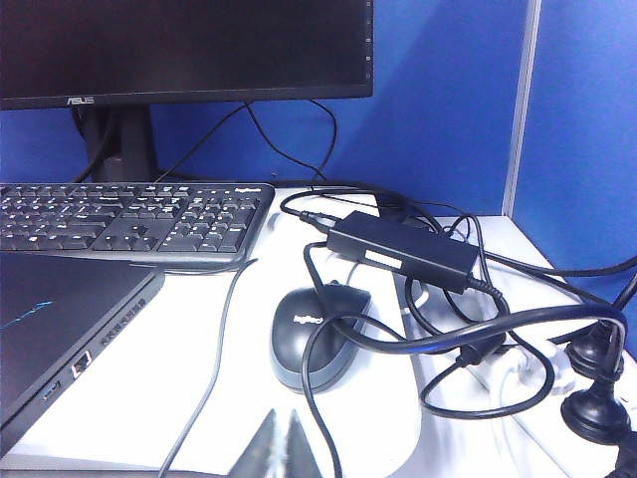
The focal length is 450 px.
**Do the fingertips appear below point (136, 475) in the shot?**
No

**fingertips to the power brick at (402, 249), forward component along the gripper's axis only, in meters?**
0.279 m

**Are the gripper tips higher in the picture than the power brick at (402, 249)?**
No

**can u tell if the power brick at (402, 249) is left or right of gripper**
Right

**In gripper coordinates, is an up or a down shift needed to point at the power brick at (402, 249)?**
Down

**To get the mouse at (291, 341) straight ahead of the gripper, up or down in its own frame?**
Down

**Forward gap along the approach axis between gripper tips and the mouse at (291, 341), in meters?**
0.138 m

